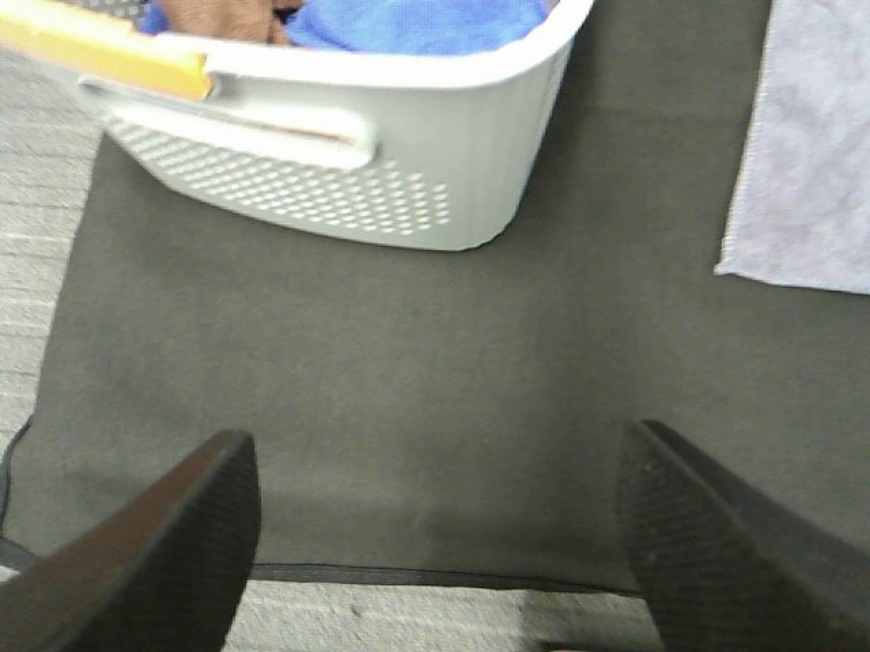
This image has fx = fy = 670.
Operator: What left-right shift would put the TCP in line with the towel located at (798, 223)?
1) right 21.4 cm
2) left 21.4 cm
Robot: 1)
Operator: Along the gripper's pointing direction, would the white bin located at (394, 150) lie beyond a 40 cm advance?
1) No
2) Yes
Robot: 1)
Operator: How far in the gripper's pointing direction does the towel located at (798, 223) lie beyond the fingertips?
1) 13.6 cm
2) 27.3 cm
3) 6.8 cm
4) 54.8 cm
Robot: 2)
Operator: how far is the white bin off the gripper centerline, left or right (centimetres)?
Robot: Left 1.3 cm.
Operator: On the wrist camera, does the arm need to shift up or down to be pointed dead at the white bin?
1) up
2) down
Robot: 1)
